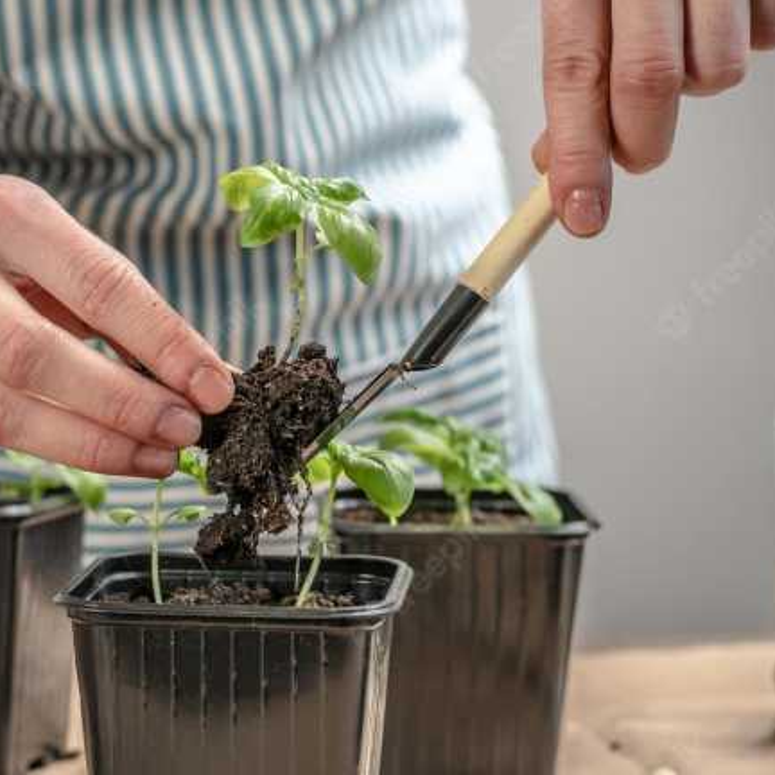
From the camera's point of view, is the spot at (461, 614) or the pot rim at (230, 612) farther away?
It would be the spot at (461, 614).
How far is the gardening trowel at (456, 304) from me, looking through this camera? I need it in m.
Its depth is about 0.659 metres.
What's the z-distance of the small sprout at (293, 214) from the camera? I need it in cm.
The small sprout at (293, 214) sits about 64.3 centimetres away.
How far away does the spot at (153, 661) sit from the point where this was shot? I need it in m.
Close to 0.627 metres.
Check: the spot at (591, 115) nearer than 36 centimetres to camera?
no
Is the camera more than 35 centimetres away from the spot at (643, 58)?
yes
